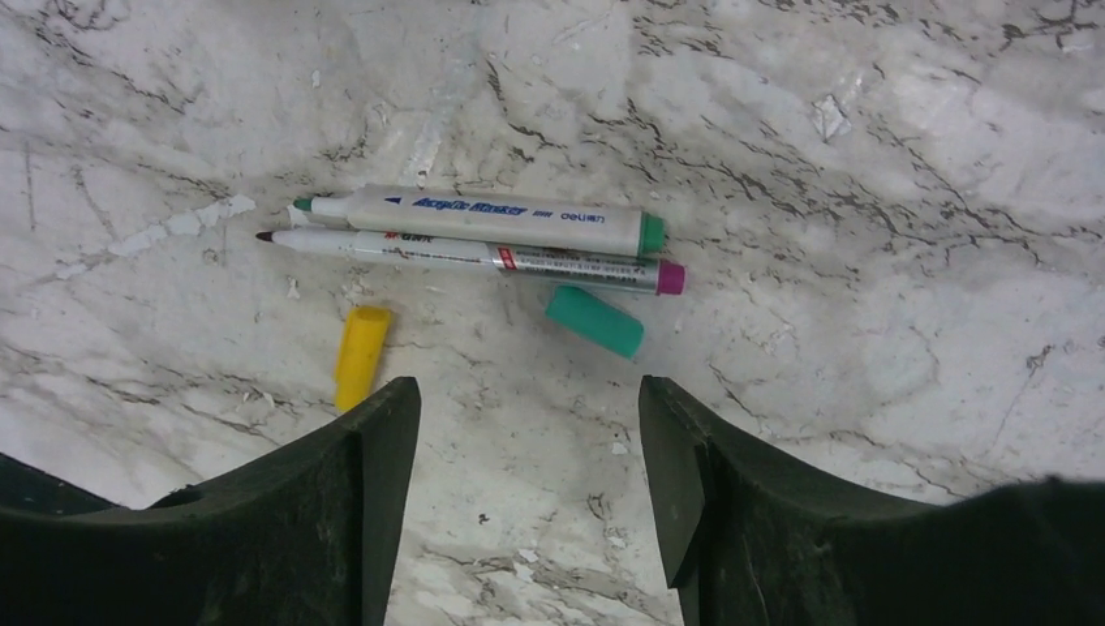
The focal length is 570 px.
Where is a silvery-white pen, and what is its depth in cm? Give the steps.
Location: (392, 248)
Endpoints: (257, 235), (684, 279)
Size in pixels = sqrt((684 - 257)^2 + (279 - 235)^2) = 429 px
True size: about 13.5 cm
Depth = focal length * true size / size in pixels = 570 * 13.5 / 429 = 17.9 cm
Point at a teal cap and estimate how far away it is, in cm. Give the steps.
Location: (577, 309)
Endpoints: (553, 298), (641, 342)
Size in pixels = sqrt((641 - 553)^2 + (342 - 298)^2) = 98 px
True size: about 3.1 cm
Depth = focal length * true size / size in pixels = 570 * 3.1 / 98 = 18.0 cm
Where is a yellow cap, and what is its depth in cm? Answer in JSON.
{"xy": [370, 320], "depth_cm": 18.3}
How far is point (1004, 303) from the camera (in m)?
0.162
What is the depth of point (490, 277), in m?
0.181
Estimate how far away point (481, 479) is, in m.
0.217
